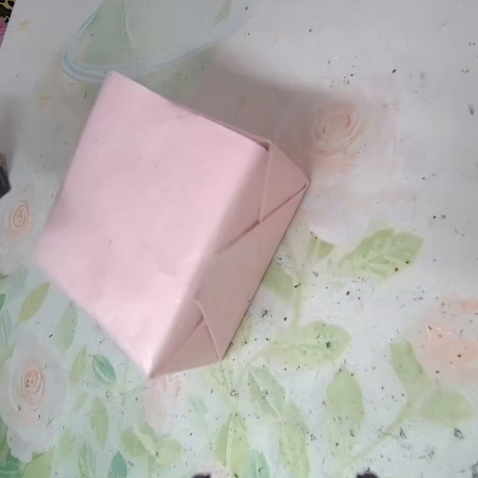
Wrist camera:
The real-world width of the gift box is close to 14.7 centimeters.
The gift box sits 23.4 centimeters from the camera.
